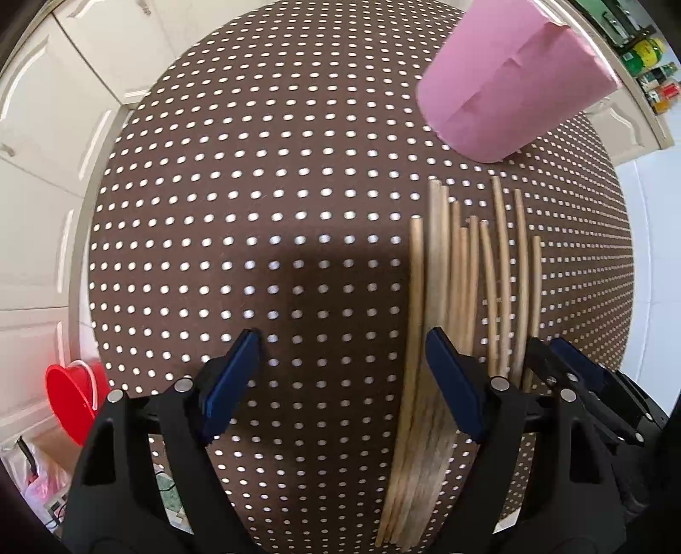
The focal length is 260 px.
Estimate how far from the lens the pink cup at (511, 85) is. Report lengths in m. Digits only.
0.081
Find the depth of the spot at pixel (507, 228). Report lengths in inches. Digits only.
5.9
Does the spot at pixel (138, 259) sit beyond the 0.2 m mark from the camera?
no
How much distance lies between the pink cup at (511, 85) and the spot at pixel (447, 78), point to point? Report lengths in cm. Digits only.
4.1
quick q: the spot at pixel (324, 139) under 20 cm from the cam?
yes
